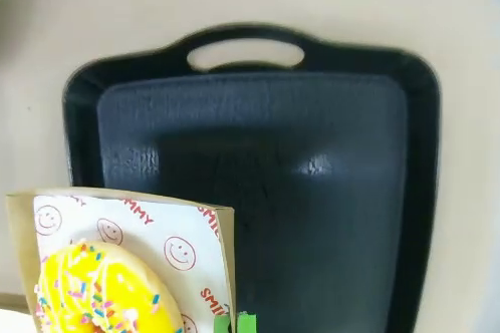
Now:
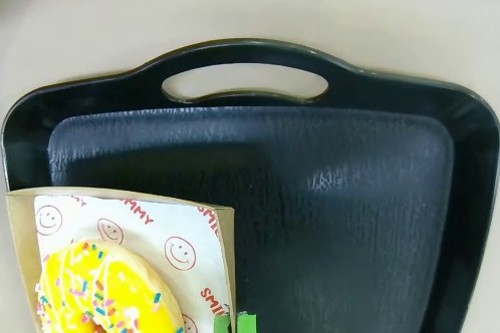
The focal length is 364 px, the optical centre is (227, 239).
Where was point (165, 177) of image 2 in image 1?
[187, 128]
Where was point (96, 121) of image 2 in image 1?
[135, 88]
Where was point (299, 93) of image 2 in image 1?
[286, 63]
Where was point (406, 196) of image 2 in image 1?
[374, 139]
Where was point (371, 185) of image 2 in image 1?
[346, 130]
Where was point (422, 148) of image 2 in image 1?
[384, 102]
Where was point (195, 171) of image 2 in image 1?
[210, 122]
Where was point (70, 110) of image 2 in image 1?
[115, 79]
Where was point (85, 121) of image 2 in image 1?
[126, 88]
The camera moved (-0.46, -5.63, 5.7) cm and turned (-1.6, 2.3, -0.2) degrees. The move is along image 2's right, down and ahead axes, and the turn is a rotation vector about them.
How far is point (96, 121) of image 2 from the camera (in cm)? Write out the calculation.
Same point in image 1: (135, 88)
Lens distortion: too large to triangulate
Depth by eye ~ 19.9 cm
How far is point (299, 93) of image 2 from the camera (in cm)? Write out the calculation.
Same point in image 1: (286, 63)
Lens distortion: too large to triangulate
Depth by eye ~ 18.1 cm
